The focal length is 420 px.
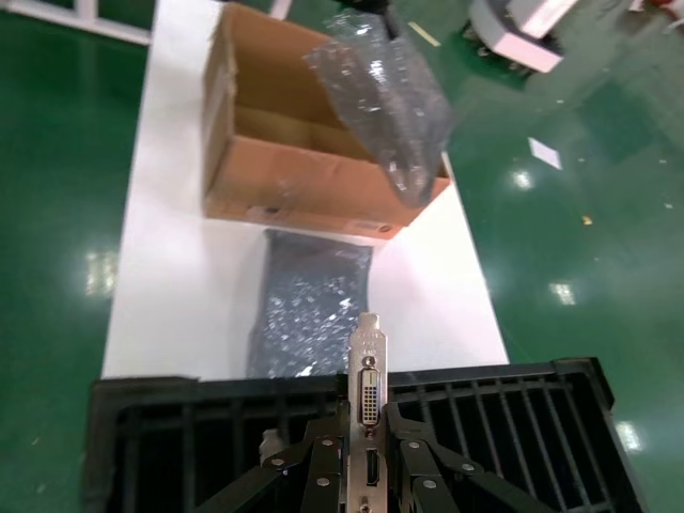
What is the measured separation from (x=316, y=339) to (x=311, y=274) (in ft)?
0.307

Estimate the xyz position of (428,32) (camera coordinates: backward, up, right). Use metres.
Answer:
(-2.865, 1.563, 0.577)

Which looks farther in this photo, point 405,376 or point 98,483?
point 405,376

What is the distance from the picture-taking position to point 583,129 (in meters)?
3.279

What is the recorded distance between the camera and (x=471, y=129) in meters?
2.498

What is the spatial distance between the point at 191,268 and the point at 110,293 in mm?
734

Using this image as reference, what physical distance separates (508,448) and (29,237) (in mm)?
1224

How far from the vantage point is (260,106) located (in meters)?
0.712

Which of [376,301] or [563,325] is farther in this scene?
[563,325]

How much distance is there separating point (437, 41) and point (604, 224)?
1664 mm

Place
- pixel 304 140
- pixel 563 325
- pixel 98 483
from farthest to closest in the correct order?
pixel 563 325
pixel 304 140
pixel 98 483

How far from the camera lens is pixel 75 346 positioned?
102.2cm

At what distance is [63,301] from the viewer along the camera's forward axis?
3.471ft

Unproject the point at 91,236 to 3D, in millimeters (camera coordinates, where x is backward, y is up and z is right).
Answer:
(-1170, 63, -712)

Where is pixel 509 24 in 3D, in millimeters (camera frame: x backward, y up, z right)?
(-2868, 1628, 1141)

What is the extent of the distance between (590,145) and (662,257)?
0.975 metres

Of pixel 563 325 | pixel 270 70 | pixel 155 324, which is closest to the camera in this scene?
pixel 155 324

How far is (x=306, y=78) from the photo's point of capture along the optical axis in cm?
68.0

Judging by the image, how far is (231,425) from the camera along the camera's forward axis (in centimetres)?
35.3

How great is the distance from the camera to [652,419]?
6.554 ft

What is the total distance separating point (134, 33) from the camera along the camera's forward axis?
158.1cm

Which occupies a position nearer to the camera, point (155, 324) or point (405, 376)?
point (405, 376)

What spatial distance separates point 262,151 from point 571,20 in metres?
5.286
